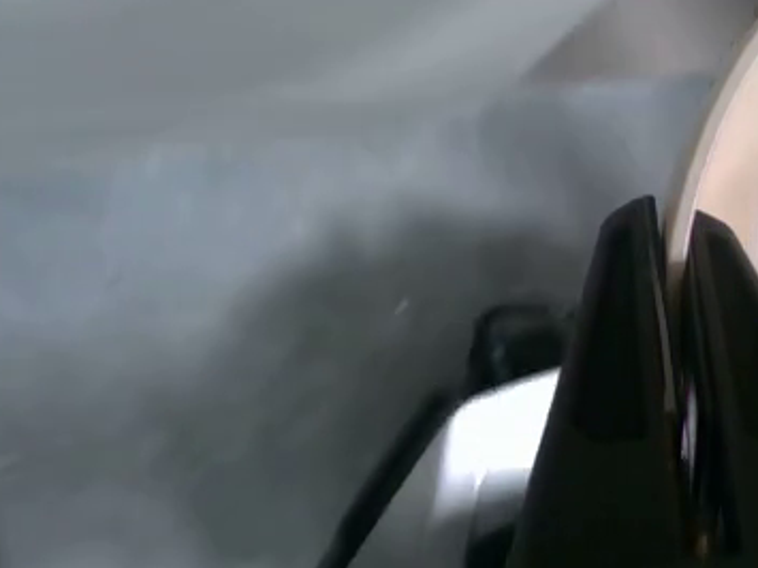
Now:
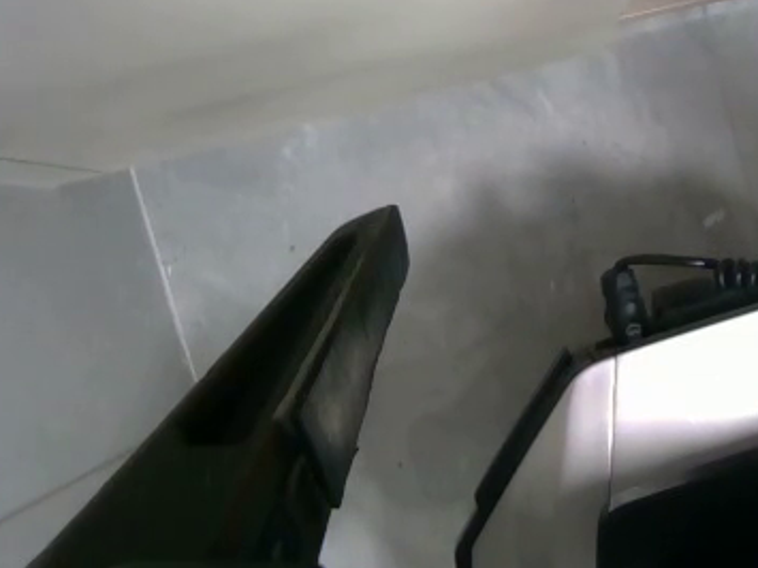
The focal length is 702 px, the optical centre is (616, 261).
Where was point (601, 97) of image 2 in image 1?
[460, 154]
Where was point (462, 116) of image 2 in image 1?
[322, 160]
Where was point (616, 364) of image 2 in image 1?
[492, 403]
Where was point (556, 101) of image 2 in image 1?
[417, 154]
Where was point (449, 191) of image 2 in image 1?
[303, 232]
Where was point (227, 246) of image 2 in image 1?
[39, 276]
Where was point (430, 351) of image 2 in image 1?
[270, 392]
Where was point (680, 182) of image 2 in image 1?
[527, 238]
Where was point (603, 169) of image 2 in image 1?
[458, 221]
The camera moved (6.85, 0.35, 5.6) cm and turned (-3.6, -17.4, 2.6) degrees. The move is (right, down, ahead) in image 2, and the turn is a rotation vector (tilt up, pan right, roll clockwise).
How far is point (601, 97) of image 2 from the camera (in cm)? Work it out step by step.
Match in image 1: (460, 154)
Lens distortion: small
Corrected for the turn = (460, 154) rotated by (3.6, 17.4, -2.6) degrees = (670, 113)
Disparity in x = 670 - 601 = 69 px
Pixels from centre = 670 - 616 = 54 px
Depth = (focal length * move right - pixels from centre * move ahead) / disparity = (702 * 6.85 - 54 * 5.6) / 69 = (4808.7 - 302.4) / 69 = 4506.3 / 69 = 65.3 cm
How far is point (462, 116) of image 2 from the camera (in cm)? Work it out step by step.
Match in image 1: (322, 160)
Lens distortion: small
Corrected for the turn = (322, 160) rotated by (3.6, 17.4, -2.6) degrees = (544, 132)
Disparity in x = 544 - 462 = 82 px
Pixels from centre = 544 - 616 = -72 px
Depth = (focal length * move right - pixels from centre * move ahead) / disparity = (702 * 6.85 - (-72) * 5.6) / 82 = (4808.7 - (-403.2)) / 82 = 5211.9 / 82 = 63.6 cm
